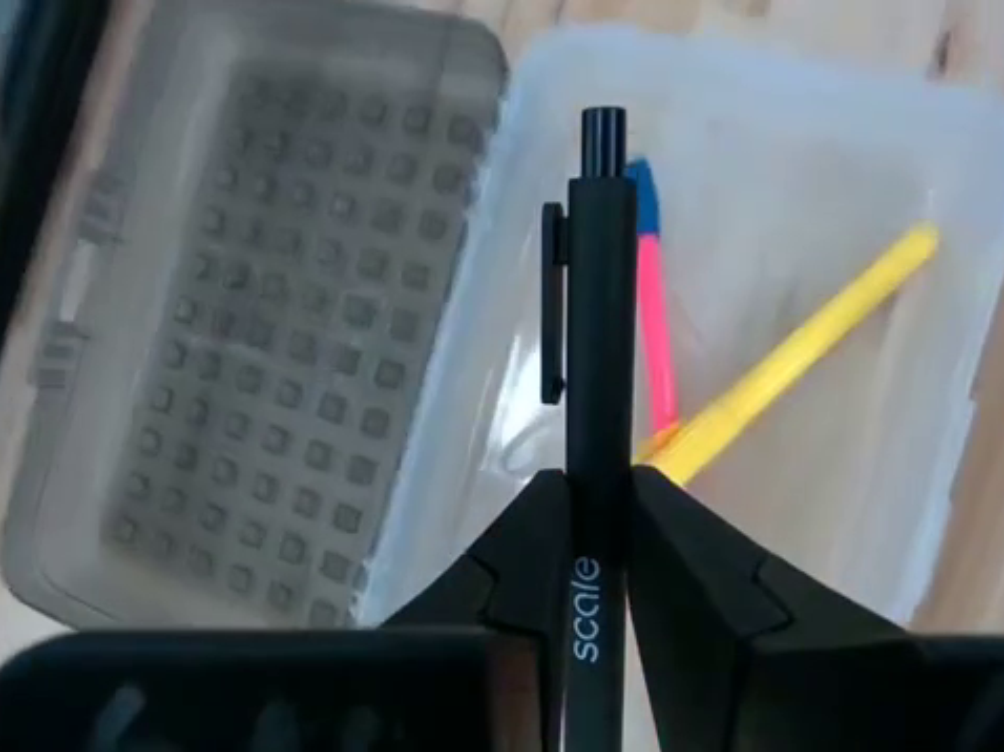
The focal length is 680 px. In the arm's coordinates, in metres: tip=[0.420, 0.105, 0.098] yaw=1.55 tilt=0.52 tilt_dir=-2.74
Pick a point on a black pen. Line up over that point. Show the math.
Black pen: at (595, 316)
Where the gripper would land: (603, 503)
Gap right in the image ≈ 0.001 m
Gap up in the image ≈ 0.027 m
Image right, in the arm's axes = (cos(yaw), sin(yaw)) = (cos(1.55), sin(1.55)) = (0.021, 1.000)
Image up, in the arm's axes = (-sin(yaw), cos(yaw)) = (-1.000, 0.021)
Move = gap right × image right + gap up × image up = 0.001 × (0.021, 1.000) + 0.027 × (-1.000, 0.021) = (-0.027, 0.002) m
Goal = tip + move = (0.420, 0.105) + (-0.027, 0.002) = (0.393, 0.107) m
Distance to move = √((-0.027)² + 0.002²) = 0.027 m
Lined up to begin with (within 0.02 m)? 0.027 ≥ 0.02, so no
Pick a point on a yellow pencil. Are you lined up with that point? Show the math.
Yellow pencil: at (811, 345)
Where the gripper would land: (603, 503)
Gap right in the image ≈ 0.046 m
Gap up in the image ≈ 0.039 m
Image right, in the arm's axes = (cos(yaw), sin(yaw)) = (cos(1.55), sin(1.55)) = (0.021, 1.000)
Image up, in the arm's axes = (-sin(yaw), cos(yaw)) = (-1.000, 0.021)
Move = gap right × image right + gap up × image up = 0.046 × (0.021, 1.000) + 0.039 × (-1.000, 0.021) = (-0.038, 0.047) m
Goal = tip + move = (0.420, 0.105) + (-0.038, 0.047) = (0.382, 0.152) m
Distance to move = √((-0.038)² + 0.047²) = 0.060 m
Lined up (within 0.02 m)? 0.060 ≥ 0.02, so no
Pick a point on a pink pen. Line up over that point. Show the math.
Pink pen: at (656, 316)
Where the gripper would land: (603, 503)
Gap right in the image ≈ 0.004 m
Gap up in the image ≈ 0.050 m
Image right, in the arm's axes = (cos(yaw), sin(yaw)) = (cos(1.55), sin(1.55)) = (0.021, 1.000)
Image up, in the arm's axes = (-sin(yaw), cos(yaw)) = (-1.000, 0.021)
Move = gap right × image right + gap up × image up = 0.004 × (0.021, 1.000) + 0.050 × (-1.000, 0.021) = (-0.050, 0.005) m
Goal = tip + move = (0.420, 0.105) + (-0.050, 0.005) = (0.370, 0.110) m
Distance to move = √((-0.050)² + 0.005²) = 0.050 m
Lined up to begin with (within 0.02 m)? 0.050 ≥ 0.02, so no
